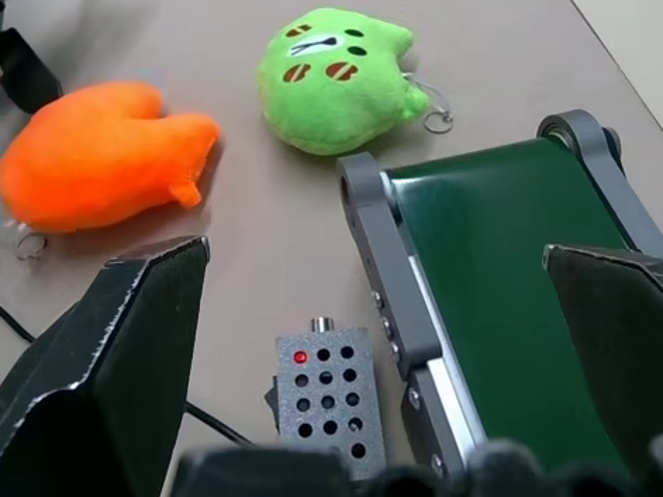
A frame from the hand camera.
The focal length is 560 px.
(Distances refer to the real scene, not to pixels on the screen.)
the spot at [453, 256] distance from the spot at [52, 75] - 260mm
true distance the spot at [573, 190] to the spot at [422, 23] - 193mm
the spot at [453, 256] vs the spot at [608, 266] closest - the spot at [608, 266]
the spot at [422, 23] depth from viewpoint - 365mm
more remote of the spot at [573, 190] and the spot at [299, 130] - the spot at [299, 130]
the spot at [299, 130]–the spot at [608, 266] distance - 219mm
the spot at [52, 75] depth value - 324mm
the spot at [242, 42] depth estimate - 357mm
